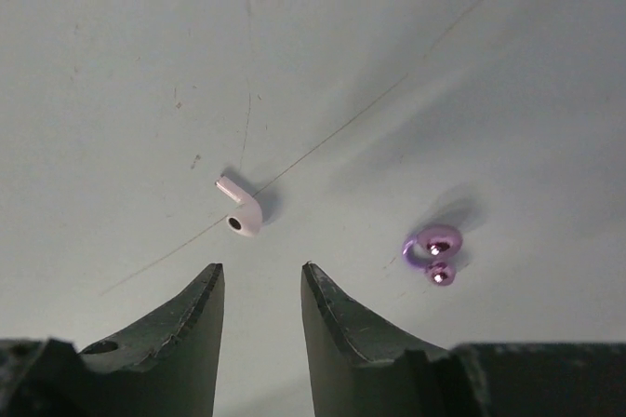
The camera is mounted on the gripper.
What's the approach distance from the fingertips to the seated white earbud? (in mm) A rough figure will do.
43mm.
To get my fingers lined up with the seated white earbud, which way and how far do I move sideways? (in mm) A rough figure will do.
Estimate: 9mm to the left.
